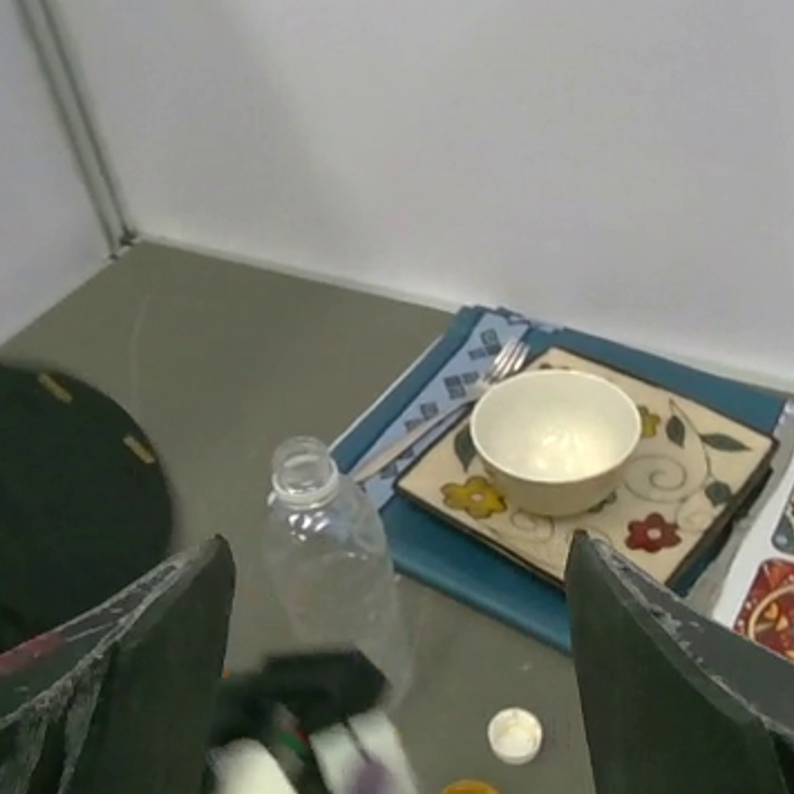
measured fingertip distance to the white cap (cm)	40
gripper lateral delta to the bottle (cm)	left: 4
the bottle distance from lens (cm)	43
